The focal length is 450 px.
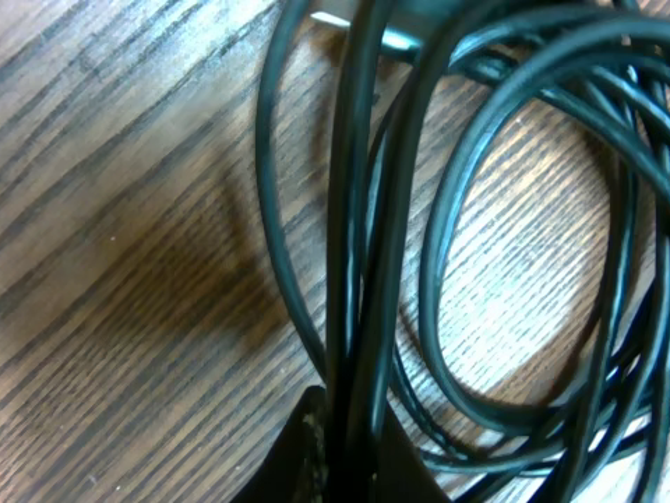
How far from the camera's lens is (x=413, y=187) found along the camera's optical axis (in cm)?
11.3

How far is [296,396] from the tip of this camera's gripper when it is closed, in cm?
3.0

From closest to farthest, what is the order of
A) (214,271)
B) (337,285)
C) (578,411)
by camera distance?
(337,285)
(214,271)
(578,411)

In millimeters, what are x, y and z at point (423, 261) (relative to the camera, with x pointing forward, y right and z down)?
(113, 22, 3)

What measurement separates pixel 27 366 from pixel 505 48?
0.134 metres

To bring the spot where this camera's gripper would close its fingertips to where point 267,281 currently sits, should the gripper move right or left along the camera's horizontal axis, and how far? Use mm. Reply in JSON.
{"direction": "left", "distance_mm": 20}

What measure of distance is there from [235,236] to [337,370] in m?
0.043

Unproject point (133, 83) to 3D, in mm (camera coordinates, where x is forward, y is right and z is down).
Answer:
(96, -42, -35)

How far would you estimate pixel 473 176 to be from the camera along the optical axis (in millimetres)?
116

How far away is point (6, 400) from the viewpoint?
0.107 m

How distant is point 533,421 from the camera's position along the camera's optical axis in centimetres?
13.6

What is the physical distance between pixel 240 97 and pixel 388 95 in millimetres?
34

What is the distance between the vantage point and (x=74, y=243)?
102 mm

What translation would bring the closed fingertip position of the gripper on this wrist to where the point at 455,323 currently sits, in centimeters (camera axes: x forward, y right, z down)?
(3.0, 3.1, -1.4)

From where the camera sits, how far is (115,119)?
0.319 feet

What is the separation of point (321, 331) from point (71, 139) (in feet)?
0.234

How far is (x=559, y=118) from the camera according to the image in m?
0.116

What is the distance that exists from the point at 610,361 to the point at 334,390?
0.100m

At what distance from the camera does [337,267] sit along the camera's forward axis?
0.283 feet

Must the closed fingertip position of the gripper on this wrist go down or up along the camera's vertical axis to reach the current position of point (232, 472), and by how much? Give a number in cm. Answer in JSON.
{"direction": "down", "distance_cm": 2.6}

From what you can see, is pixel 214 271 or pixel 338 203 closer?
pixel 338 203

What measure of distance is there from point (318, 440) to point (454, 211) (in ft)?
0.202

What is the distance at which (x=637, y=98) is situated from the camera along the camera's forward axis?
0.108 metres

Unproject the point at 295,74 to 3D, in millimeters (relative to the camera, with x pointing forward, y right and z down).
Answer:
(102, -9, -39)

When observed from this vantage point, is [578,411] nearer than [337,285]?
No

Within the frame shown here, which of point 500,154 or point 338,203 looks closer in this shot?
point 338,203

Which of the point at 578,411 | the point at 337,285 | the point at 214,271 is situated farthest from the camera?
the point at 578,411
